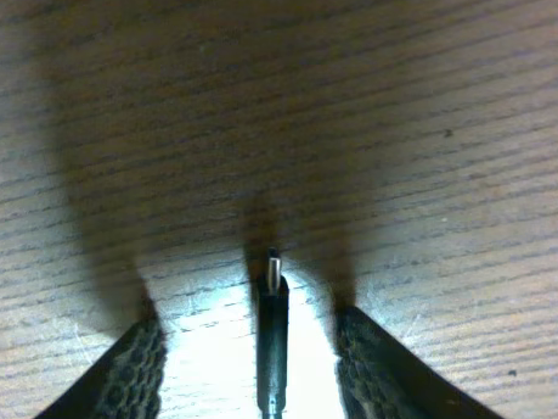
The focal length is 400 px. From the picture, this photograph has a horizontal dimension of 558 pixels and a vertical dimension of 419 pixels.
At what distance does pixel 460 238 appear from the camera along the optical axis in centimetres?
9.0

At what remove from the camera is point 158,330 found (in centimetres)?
9.1

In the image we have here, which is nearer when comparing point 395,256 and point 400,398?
point 400,398

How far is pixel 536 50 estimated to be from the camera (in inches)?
2.95

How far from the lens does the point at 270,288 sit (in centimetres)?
8.7

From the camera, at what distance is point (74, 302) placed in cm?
8.4

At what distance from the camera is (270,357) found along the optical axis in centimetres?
9.0

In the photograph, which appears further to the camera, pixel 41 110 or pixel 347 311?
pixel 347 311

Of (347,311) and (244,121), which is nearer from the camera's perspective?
(244,121)

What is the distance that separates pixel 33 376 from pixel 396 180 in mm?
98

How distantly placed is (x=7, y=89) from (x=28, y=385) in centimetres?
7.4

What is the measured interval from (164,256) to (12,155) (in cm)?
3.5

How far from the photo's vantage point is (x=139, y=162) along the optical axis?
0.240 feet

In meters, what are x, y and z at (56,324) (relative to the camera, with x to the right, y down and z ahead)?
(-0.052, 0.027, 0.086)

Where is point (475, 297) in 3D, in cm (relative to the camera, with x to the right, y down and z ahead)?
(4.6, 2.1, 9.8)

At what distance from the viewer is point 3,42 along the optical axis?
0.06 meters

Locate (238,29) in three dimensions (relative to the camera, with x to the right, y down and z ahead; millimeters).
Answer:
(-7, -30, 66)

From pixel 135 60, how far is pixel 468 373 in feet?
0.36

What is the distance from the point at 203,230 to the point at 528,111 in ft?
0.22

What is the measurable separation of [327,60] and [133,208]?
0.153ft

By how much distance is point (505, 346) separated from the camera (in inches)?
4.18
